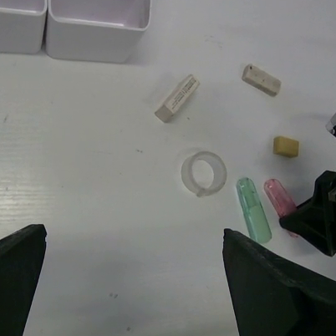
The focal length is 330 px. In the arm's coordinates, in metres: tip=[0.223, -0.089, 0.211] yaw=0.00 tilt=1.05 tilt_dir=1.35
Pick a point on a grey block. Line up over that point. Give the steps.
Grey block: pixel (178, 98)
Spot straight below the gripper: (70, 236)
Gap right in the image ≈ 0.107 m
Gap up in the image ≈ 0.153 m
Image right, in the arm's axes = (cos(yaw), sin(yaw)) = (cos(0.00), sin(0.00)) = (1.000, 0.000)
Image up, in the arm's axes = (-sin(yaw), cos(yaw)) = (0.000, 1.000)
Move = gap right × image right + gap up × image up = 0.107 × (1.000, 0.000) + 0.153 × (0.000, 1.000) = (0.107, 0.153) m
Target = tip + move = (0.223, -0.089) + (0.107, 0.153) = (0.330, 0.064) m
Length of the move = √(0.107² + 0.153²) = 0.187 m
Lined up already (within 0.02 m)? 0.187 ≥ 0.02, so no
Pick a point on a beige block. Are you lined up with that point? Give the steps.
Beige block: pixel (286, 145)
Spot straight below the gripper: (70, 236)
Gap right in the image ≈ 0.273 m
Gap up in the image ≈ 0.122 m
Image right, in the arm's axes = (cos(yaw), sin(yaw)) = (cos(0.00), sin(0.00)) = (1.000, 0.000)
Image up, in the arm's axes = (-sin(yaw), cos(yaw)) = (0.000, 1.000)
Move = gap right × image right + gap up × image up = 0.273 × (1.000, 0.000) + 0.122 × (0.000, 1.000) = (0.273, 0.122) m
Target = tip + move = (0.223, -0.089) + (0.273, 0.122) = (0.496, 0.033) m
Length of the move = √(0.273² + 0.122²) = 0.299 m
Lined up (within 0.02 m)? 0.299 ≥ 0.02, so no
